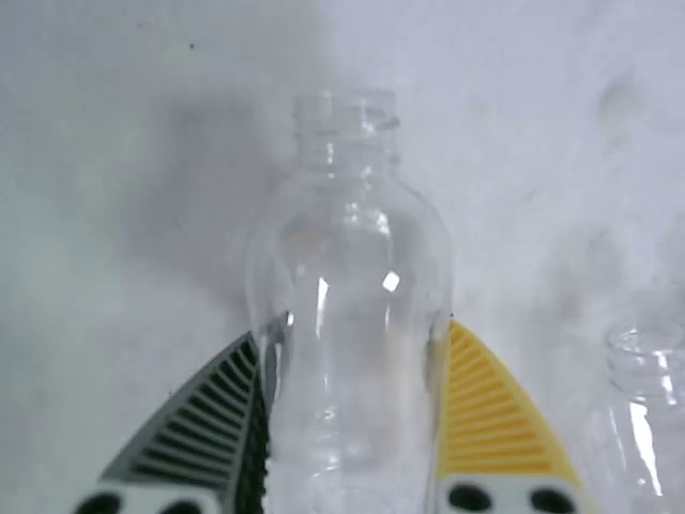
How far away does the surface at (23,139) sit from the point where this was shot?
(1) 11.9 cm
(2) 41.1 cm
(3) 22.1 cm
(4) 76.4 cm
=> 1
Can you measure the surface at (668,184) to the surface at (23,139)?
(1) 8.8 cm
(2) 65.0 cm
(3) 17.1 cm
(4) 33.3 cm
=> 3
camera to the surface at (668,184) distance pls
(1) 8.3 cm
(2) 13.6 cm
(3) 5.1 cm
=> 2
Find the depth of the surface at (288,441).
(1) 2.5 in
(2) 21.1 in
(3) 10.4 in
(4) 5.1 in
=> 4
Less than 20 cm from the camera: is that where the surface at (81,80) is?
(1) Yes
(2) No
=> 1
